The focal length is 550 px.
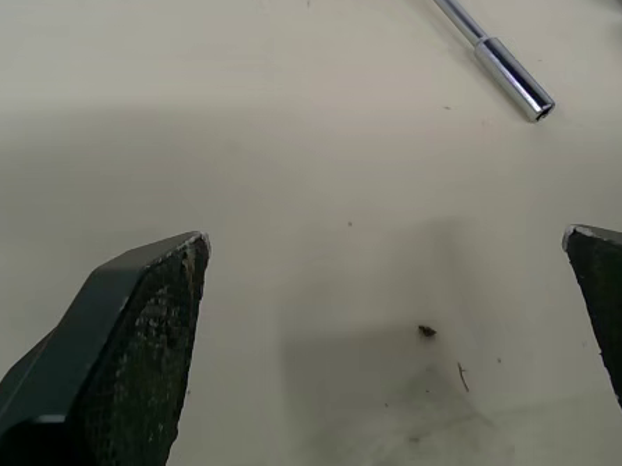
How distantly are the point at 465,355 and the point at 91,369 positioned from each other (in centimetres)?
8.3

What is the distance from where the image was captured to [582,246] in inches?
3.73

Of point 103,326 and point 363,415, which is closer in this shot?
point 103,326

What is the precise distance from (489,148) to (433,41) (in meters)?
0.043

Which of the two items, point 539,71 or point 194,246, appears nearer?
point 194,246

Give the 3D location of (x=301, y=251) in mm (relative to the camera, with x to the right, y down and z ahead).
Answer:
(-2, 4, 124)

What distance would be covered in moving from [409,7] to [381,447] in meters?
0.136

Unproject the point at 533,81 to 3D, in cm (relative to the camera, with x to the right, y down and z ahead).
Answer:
(7.0, -4.8, 16.6)

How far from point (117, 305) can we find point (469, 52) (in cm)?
14.4

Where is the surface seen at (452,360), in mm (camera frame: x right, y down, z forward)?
(31, 28, 119)

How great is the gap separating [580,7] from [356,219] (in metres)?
0.140

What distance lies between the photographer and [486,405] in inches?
4.55

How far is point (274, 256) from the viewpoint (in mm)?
122

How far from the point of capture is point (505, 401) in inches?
4.59

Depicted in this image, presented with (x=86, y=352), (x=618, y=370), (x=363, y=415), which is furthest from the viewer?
(x=363, y=415)

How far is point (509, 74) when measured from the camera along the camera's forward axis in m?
0.167

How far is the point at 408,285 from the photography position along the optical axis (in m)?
0.126

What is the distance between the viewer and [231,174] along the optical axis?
0.130m

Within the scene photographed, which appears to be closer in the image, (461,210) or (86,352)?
(86,352)

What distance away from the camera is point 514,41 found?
177mm

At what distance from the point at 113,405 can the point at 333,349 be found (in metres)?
0.057

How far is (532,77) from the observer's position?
0.168m

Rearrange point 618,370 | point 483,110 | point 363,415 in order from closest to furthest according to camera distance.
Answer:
point 618,370 < point 363,415 < point 483,110
